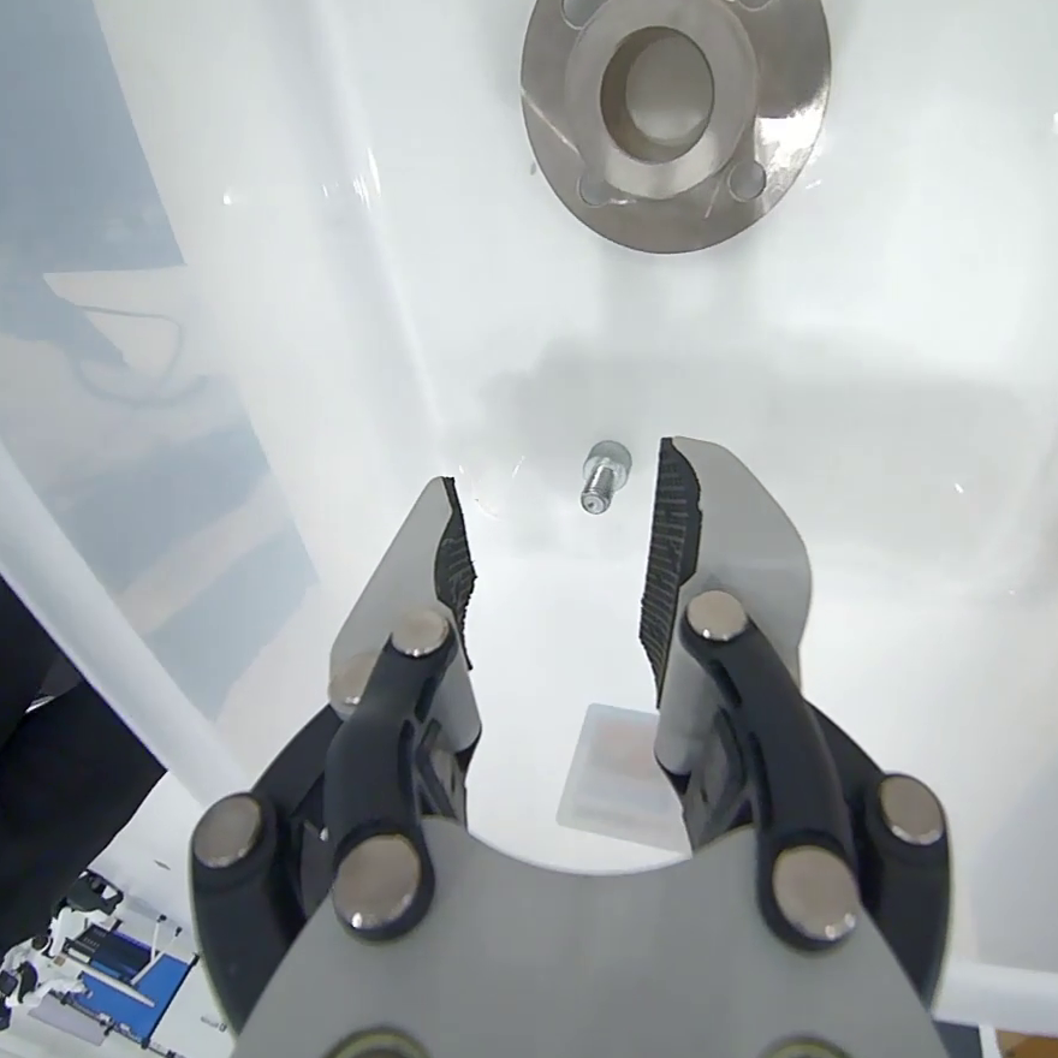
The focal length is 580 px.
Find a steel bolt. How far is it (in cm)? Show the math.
Position in the image: (599, 474)
Endpoints: (591, 514), (616, 441)
Apparent size = sqrt((616 - 591)^2 + (514 - 441)^2) = 77 px
Physical size: about 2.2 cm
Depth = focal length * physical size / apparent size = 580 * 2.2 / 77 = 16.6 cm
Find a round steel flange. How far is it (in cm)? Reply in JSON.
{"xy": [675, 119], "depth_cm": 9.6}
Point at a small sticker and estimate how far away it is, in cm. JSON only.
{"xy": [614, 770], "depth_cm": 13.6}
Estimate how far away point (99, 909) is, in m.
3.621
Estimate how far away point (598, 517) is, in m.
0.180
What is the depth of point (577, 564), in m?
0.194
